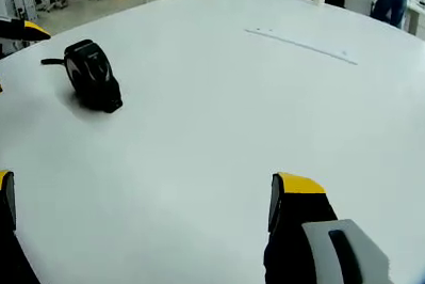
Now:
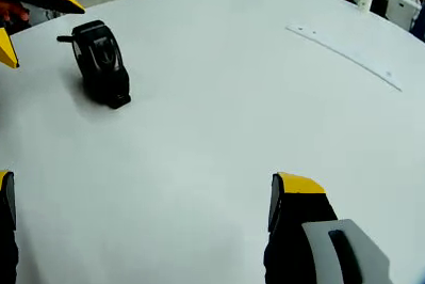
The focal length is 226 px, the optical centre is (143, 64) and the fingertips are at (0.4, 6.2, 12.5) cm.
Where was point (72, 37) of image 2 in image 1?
[63, 57]
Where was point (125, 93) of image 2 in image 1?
[118, 98]
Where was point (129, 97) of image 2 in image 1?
[121, 102]
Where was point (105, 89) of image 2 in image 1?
[101, 96]
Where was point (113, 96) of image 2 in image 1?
[108, 101]
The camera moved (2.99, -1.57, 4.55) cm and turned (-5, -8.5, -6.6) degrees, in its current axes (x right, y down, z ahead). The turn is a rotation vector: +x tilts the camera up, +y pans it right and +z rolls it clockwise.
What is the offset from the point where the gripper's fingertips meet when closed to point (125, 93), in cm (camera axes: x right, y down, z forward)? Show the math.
Match in image 1: (118, 98)
Lens distortion: small
Corrected for the turn = (118, 98) rotated by (5, 8.5, 6.6) degrees = (149, 77)
Disparity in x = 149 − 125 = 24 px
Pixels from centre = 149 − 143 = 6 px
Depth = (focal length × move right − pixels from centre × move ahead) / disparity = (226 × 2.99 − 6 × 4.55) / 24 = (675.74 − 27.3) / 24 = 648.44 / 24 = 27.0 cm
Right of the camera = (x − centre x) × depth / focal length = (125 − 143) × 27.0 / 226 = -2.2 cm
Down from the camera = (y − centre y) × depth / focal length = (93 − 64) × 27.0 / 226 = 3.5 cm
From the fingertips = (right, down, depth) − fingertips = (-2.2, 3.5, 27.0) − (0.4, 6.2, 12.5) = (-2.6, -2.7, 14.5) cm
If I closed now, would that point be between the fingertips? no
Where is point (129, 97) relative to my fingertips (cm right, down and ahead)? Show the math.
Match in image 1: (121, 102)
Lens distortion: small
Corrected for the turn = (121, 102) rotated by (5, 8.5, 6.6) degrees = (152, 81)
Disparity in x = 152 − 129 = 23 px
Pixels from centre = 152 − 143 = 9 px
Depth = (focal length × move right − pixels from centre × move ahead) / disparity = (226 × 2.99 − 9 × 4.55) / 23 = (675.74 − 40.95) / 23 = 634.79 / 23 = 27.6 cm
Right of the camera = (x − centre x) × depth / focal length = (129 − 143) × 27.6 / 226 = -1.7 cm
Down from the camera = (y − centre y) × depth / focal length = (97 − 64) × 27.6 / 226 = 4.0 cm
From the fingertips = (right, down, depth) − fingertips = (-1.7, 4.0, 27.6) − (0.4, 6.2, 12.5) = (-2.1, -2.2, 15.1) cm
If I closed now, would that point be between the fingertips? no
